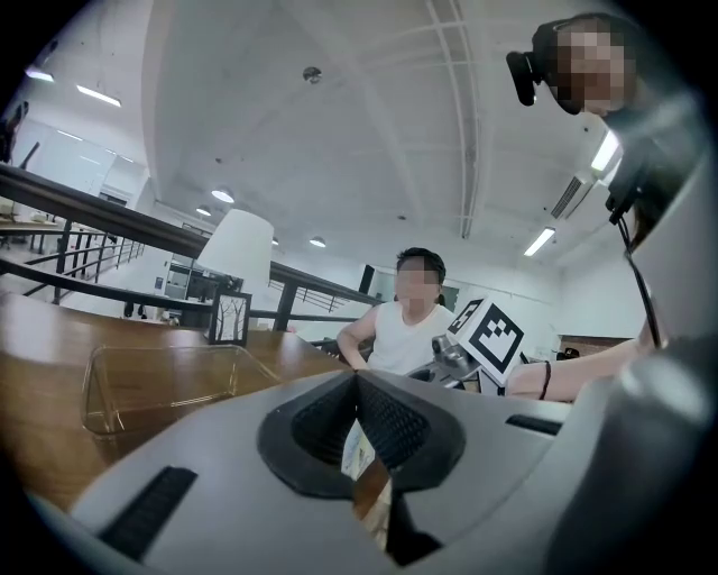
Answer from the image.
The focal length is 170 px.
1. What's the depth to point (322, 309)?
548 cm
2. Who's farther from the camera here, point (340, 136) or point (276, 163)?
point (276, 163)
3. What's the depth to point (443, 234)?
379 cm
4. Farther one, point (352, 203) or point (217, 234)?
point (352, 203)
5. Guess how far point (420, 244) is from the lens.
407 cm
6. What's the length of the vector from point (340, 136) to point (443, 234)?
309 cm
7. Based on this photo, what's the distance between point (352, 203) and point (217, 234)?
386 cm
